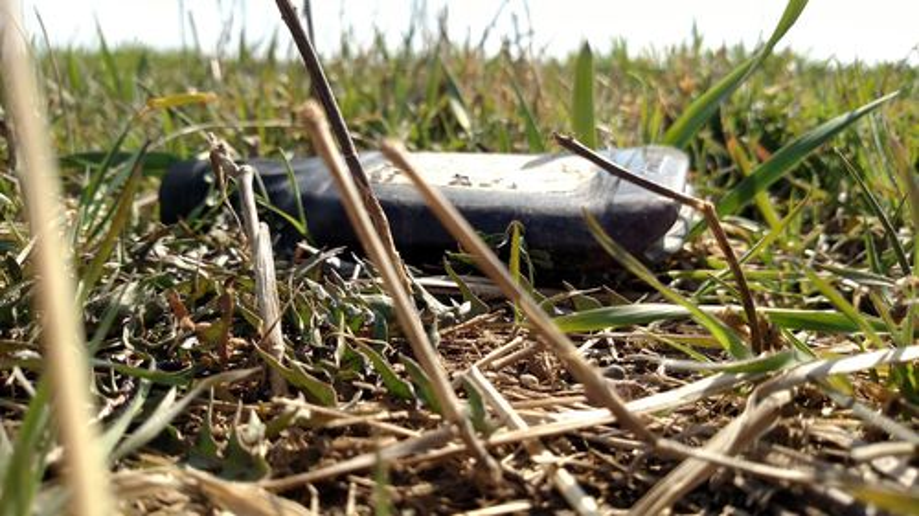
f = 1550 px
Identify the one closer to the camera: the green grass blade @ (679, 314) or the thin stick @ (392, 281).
the thin stick
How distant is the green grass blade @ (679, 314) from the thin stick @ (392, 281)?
3.9 in
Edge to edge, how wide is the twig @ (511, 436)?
0.1 in
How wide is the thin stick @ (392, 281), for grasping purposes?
0.1 in
